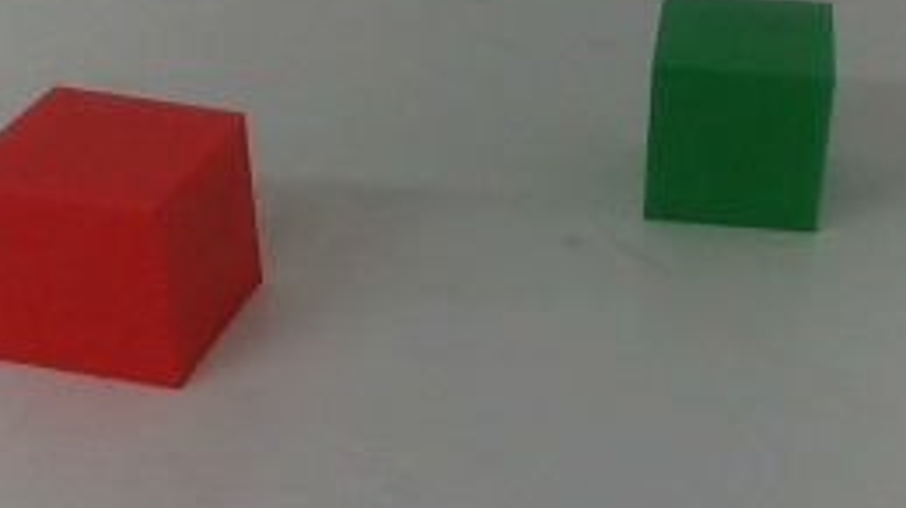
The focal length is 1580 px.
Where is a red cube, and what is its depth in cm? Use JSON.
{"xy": [110, 232], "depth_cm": 36.6}
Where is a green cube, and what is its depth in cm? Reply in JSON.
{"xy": [739, 110], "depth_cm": 43.8}
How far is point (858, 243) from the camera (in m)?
0.457
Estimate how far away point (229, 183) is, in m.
0.400
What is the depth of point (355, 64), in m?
0.544
